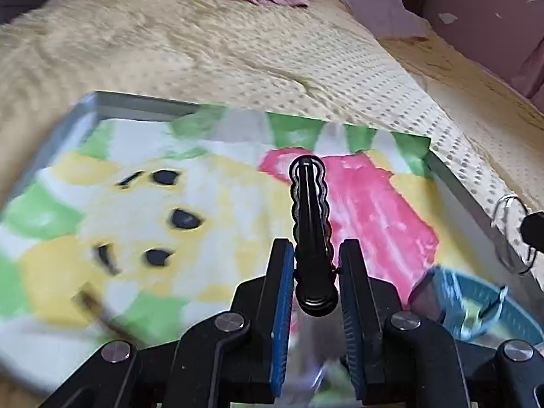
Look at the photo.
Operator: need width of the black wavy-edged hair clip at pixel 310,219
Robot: 1.3 centimeters
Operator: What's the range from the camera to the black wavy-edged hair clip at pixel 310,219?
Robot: 12.8 centimeters
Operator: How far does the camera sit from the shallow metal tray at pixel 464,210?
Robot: 33.3 centimeters
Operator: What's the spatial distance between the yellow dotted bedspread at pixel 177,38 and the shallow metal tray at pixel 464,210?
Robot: 46.8 centimeters
